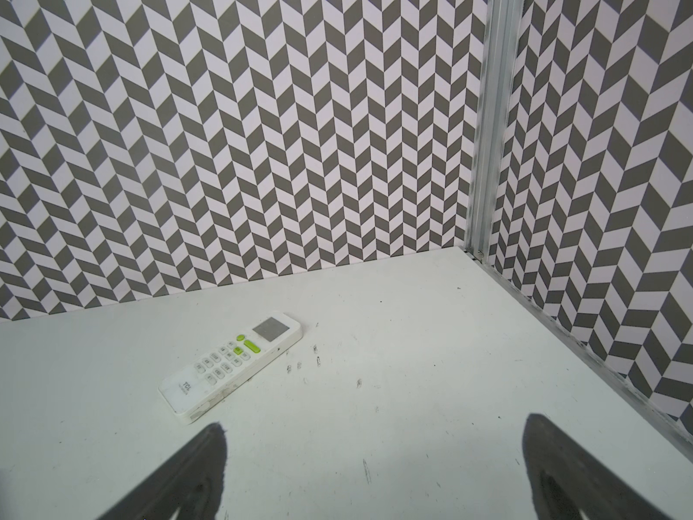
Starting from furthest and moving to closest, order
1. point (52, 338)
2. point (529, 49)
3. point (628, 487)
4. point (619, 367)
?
point (52, 338), point (529, 49), point (619, 367), point (628, 487)

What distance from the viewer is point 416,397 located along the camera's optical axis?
0.252m

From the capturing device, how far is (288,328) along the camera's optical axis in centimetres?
33.5

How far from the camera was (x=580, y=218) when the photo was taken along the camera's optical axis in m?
0.320

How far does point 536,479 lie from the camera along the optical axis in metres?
0.080

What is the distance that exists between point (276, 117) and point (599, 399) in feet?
1.531

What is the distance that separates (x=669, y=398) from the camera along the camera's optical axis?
9.64 inches

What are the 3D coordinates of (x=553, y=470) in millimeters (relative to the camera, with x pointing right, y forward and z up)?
(57, 74, -55)

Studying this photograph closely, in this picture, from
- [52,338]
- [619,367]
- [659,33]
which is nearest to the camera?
[659,33]

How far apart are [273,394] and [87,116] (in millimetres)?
397

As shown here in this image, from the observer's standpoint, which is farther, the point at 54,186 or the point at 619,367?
the point at 54,186

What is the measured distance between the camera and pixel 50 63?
365mm

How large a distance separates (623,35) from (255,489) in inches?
18.79

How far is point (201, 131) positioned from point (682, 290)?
0.548 metres

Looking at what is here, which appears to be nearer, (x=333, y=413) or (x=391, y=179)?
(x=333, y=413)

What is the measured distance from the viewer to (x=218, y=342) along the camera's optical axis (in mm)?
349

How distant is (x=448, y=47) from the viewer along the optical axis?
40.9 cm

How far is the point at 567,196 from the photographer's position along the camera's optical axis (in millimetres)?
333

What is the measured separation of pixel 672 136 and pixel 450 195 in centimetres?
28.2

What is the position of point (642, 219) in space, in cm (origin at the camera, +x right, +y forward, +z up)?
(27.8, 25.5, 3.7)

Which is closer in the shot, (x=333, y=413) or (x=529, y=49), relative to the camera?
(x=333, y=413)

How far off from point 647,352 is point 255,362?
390 millimetres

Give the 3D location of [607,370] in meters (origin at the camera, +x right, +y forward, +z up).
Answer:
(0.293, 0.301, -0.116)
